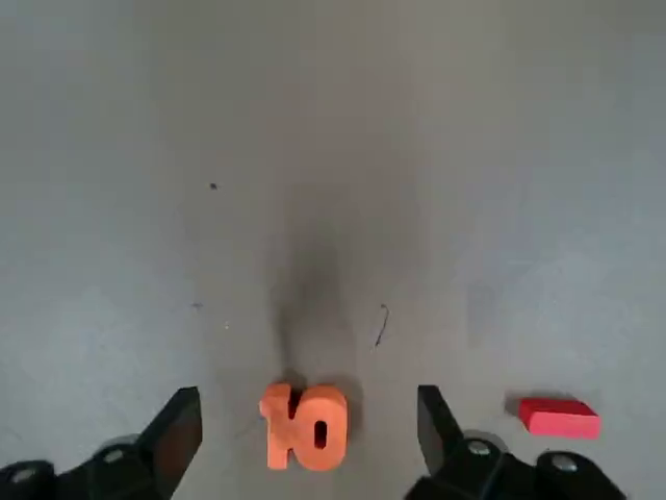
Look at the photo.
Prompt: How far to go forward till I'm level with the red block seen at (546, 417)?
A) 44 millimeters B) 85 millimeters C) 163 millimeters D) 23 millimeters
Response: D

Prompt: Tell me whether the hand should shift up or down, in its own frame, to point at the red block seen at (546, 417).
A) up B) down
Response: B

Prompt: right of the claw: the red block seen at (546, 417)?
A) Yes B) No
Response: A

